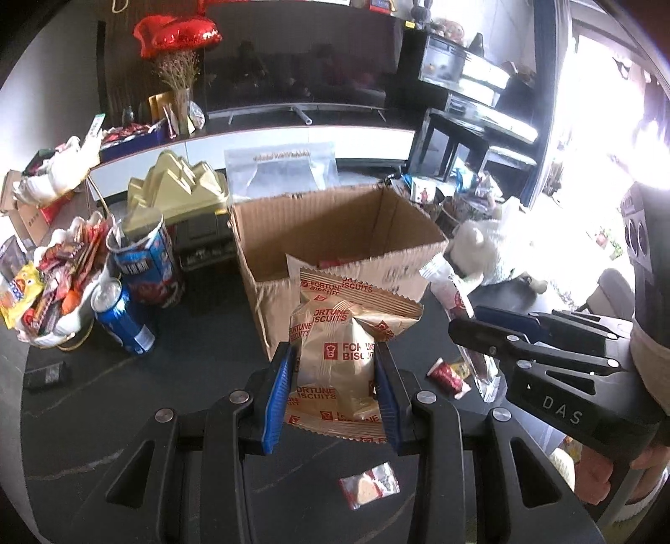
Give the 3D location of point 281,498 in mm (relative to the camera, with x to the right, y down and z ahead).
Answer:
(-57, 241, 211)

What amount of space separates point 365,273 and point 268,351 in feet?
0.481

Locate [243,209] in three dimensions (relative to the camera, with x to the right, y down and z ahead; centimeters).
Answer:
(-11.0, -9.5, 30.0)

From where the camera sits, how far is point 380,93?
4.351 ft

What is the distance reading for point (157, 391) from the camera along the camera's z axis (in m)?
0.268

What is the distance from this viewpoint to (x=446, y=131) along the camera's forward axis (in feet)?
5.227

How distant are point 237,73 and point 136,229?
1.278m

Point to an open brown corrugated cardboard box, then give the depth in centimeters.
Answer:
(277, 293), 22.3 centimeters

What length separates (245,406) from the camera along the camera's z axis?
71mm

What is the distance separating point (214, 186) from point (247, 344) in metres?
0.268

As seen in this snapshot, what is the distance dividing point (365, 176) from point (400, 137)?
0.369 m

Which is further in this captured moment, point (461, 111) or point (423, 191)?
point (461, 111)

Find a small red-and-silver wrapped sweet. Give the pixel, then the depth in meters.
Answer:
(369, 486), 0.224 meters

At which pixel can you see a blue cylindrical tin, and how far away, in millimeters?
(145, 262), 273 millimeters

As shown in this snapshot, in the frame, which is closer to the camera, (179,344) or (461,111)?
(179,344)

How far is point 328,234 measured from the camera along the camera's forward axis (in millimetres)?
390

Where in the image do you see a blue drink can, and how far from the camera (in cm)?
(124,320), 24.0 cm

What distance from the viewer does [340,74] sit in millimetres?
1169

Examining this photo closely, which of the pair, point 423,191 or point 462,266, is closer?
point 462,266

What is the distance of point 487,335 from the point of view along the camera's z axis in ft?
0.405

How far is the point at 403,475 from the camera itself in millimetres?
240
